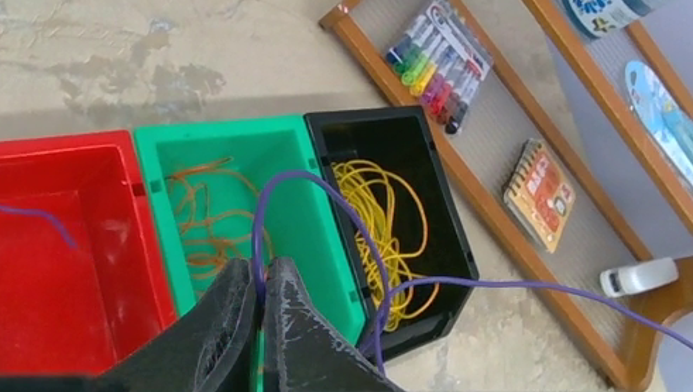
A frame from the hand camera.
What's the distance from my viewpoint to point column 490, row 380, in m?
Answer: Approximately 0.562 m.
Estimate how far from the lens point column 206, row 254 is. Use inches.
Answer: Approximately 16.2 in.
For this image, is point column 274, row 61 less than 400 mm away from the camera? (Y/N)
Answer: N.
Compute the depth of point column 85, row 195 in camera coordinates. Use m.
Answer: Approximately 0.363 m.
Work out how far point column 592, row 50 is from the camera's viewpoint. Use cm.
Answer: Approximately 52.8 cm.
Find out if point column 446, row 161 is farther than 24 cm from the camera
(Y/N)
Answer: Y.
